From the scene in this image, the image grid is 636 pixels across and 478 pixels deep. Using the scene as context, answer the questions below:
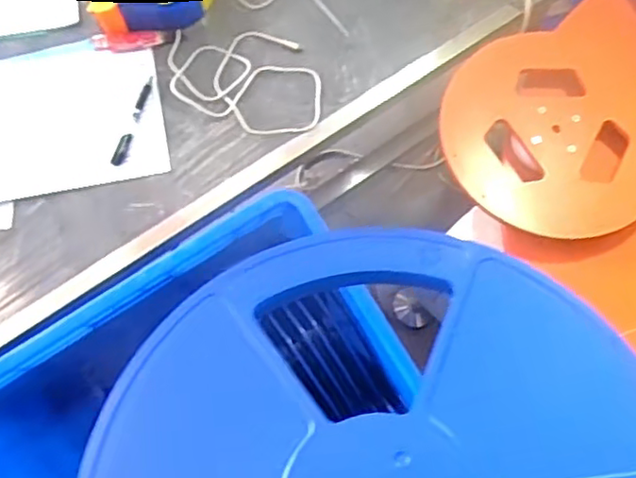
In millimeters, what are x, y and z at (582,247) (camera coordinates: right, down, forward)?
(317, 10, 777)

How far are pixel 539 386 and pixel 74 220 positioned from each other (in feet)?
2.141

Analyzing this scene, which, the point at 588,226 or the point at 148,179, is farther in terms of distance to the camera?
the point at 148,179

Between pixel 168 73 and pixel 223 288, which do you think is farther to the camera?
pixel 168 73

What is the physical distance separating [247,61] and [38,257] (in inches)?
15.08

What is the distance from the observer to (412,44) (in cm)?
92.4

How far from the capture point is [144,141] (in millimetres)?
869

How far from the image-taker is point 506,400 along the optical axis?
1.170 feet

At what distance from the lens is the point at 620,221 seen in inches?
29.99

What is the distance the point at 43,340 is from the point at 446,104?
54.9 cm

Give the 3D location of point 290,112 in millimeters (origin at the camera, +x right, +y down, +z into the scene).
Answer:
(-38, -172, 888)

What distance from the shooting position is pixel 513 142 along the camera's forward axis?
791mm

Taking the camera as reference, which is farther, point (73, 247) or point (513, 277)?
point (73, 247)

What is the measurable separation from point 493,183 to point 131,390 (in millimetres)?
526

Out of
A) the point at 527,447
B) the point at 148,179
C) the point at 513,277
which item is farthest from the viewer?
the point at 148,179

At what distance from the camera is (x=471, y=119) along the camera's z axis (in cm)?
79.0

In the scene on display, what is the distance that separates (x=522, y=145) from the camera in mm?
786

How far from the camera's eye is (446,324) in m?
0.379

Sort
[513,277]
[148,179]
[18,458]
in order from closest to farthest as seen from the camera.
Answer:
[513,277]
[18,458]
[148,179]

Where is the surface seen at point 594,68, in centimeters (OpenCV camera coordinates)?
(36.2, -22.3, 85.0)

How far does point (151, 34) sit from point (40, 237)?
1.057ft

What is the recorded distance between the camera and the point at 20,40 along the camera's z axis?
0.915 metres

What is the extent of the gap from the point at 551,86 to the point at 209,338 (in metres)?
0.609
